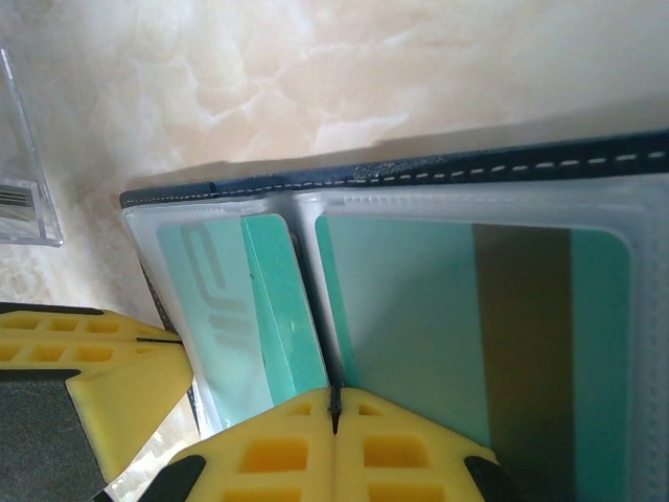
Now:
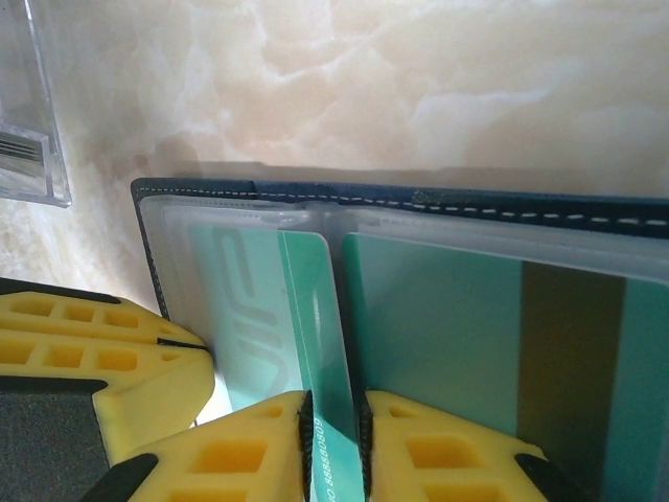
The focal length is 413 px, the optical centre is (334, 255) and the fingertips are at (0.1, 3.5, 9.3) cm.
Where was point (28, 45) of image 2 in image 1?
[11, 102]
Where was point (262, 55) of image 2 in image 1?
[196, 100]
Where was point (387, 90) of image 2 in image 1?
[293, 122]
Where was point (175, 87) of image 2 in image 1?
[133, 131]
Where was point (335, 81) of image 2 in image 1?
[253, 117]
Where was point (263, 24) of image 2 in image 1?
[193, 73]
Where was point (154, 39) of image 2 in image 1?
[111, 90]
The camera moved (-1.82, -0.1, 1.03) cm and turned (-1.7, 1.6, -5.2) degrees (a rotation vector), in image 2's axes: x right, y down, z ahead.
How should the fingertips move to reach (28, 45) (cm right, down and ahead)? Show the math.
In image 1: (11, 102)
Lens distortion: small
With the camera's turn undone = (11, 102) rotated by (1.7, -1.6, 5.2) degrees = (4, 54)
Parallax in x = 4 - 28 = -24 px
Pixels from centre = 4 - 334 = -330 px
Depth = (focal length * move right - pixels from centre * move ahead) / parallax = (413 * (-1.82) - (-330) * 1.03) / (-24) = (-751.66 - (-339.9)) / (-24) = -411.76 / (-24) = 17.2 cm
Right of the camera ≈ -12.9 cm
Down from the camera ≈ -8.9 cm
Offset = (right, down, depth) - fingertips = (-12.9, -8.9, 17.2) - (0.1, 3.5, 9.3) = (-13.0, -12.4, 7.9) cm
Between the fingers? no
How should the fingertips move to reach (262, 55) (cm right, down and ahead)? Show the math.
In image 1: (196, 100)
Lens distortion: small
With the camera's turn undone = (196, 100) rotated by (1.7, -1.6, 5.2) degrees = (197, 72)
Parallax in x = 197 - 262 = -65 px
Pixels from centre = 197 - 334 = -137 px
Depth = (focal length * move right - pixels from centre * move ahead) / parallax = (413 * (-1.82) - (-137) * 1.03) / (-65) = (-751.66 - (-141.11)) / (-65) = -610.55 / (-65) = 9.4 cm
Right of the camera = (x - centre x) * depth / focal length = (262 - 334) * 9.4 / 413 = -1.6 cm
Down from the camera = (y - centre y) * depth / focal length = (55 - 255) * 9.4 / 413 = -4.6 cm
Offset = (right, down, depth) - fingertips = (-1.6, -4.6, 9.4) - (0.1, 3.5, 9.3) = (-1.7, -8.1, 0.1) cm
Between the fingers? no
